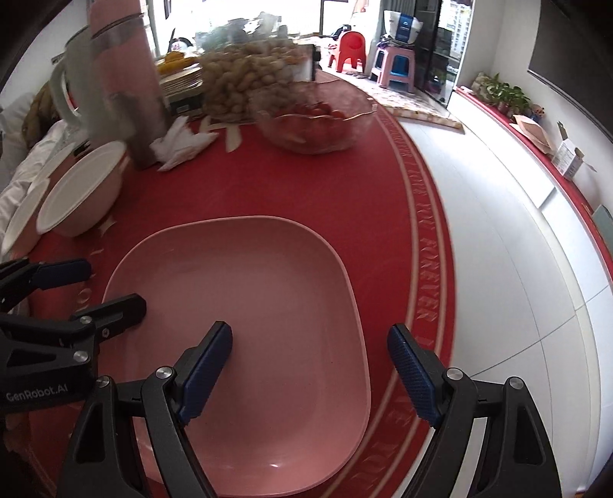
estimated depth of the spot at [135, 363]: 10.8 cm
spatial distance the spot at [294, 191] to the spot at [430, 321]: 13.6 cm
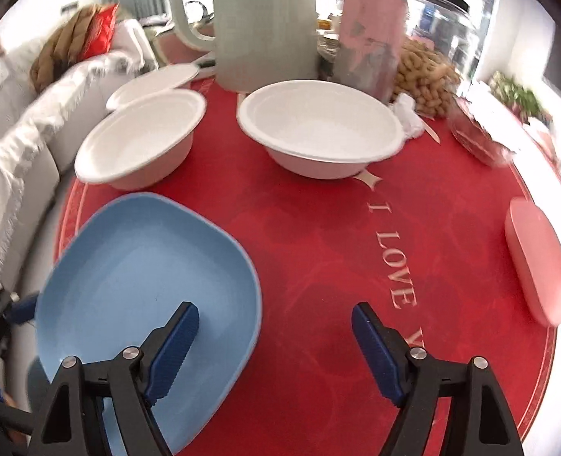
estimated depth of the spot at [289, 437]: 9.0 cm
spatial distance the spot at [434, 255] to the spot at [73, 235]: 30.8 cm
